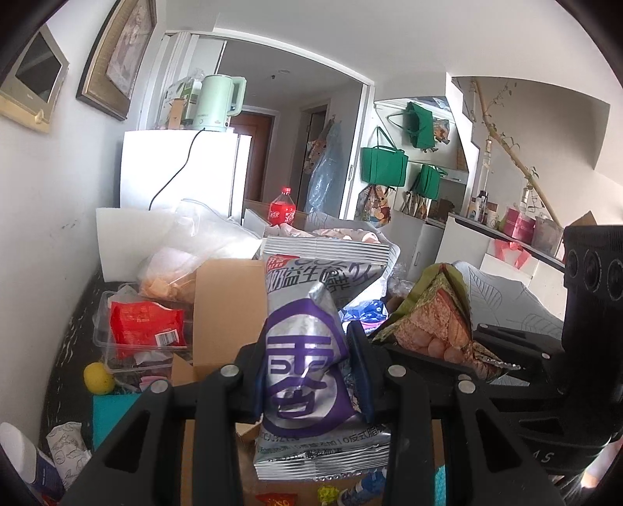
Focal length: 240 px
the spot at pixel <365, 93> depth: 160.7 cm
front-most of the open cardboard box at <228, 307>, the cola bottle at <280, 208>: the open cardboard box
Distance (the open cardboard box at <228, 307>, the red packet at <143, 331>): 15.5 cm
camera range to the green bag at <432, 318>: 12.3 cm
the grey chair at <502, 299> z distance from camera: 50.0 cm
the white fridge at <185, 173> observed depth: 74.1 cm
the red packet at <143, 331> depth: 30.9 cm
